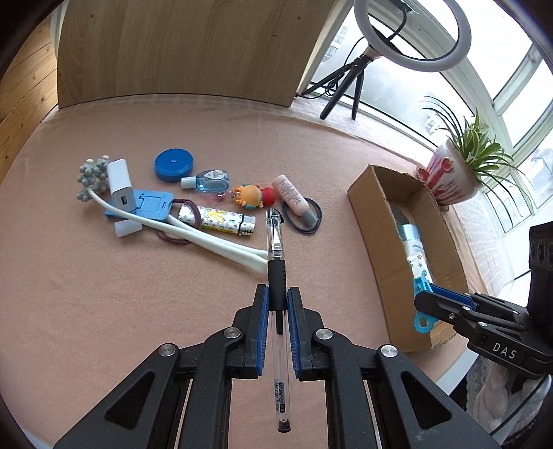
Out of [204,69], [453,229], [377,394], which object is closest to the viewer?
[377,394]

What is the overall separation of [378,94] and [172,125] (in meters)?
0.62

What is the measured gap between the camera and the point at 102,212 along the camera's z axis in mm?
175

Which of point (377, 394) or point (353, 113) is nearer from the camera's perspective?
point (377, 394)

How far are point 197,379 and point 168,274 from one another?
14.7 centimetres

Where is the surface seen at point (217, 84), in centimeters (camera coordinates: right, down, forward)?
(-11.7, -29.3, 32.4)

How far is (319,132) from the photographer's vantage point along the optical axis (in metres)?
0.38

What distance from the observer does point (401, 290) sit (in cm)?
21.1

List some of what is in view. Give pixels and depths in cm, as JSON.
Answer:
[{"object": "plant pot", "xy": [449, 180], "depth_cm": 36.4}, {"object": "pink table cloth", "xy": [104, 294], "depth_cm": 14.4}, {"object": "black grip", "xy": [277, 283], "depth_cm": 11.5}]

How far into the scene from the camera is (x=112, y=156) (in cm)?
20.8

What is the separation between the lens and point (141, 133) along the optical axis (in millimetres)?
240

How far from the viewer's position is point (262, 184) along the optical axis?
266 millimetres

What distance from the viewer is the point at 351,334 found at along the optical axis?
0.689ft

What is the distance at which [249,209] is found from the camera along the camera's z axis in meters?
0.24

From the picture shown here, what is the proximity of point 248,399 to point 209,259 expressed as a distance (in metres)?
0.14

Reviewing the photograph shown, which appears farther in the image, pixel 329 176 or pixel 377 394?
pixel 329 176

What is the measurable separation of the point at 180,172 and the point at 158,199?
0.04m

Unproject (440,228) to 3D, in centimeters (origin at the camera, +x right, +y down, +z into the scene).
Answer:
(28.8, -1.2, 29.8)
